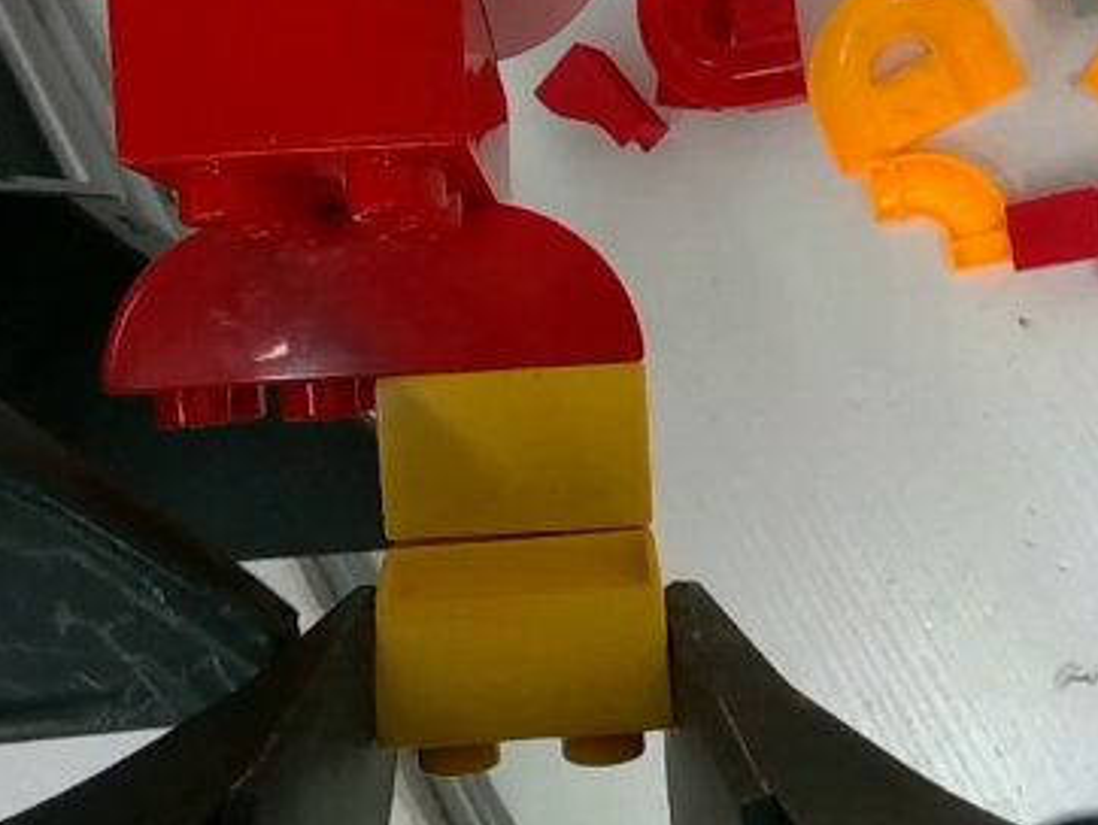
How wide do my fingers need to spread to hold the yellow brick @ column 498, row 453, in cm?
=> 1.9 centimeters
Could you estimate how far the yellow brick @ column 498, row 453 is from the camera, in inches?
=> 5.4 inches
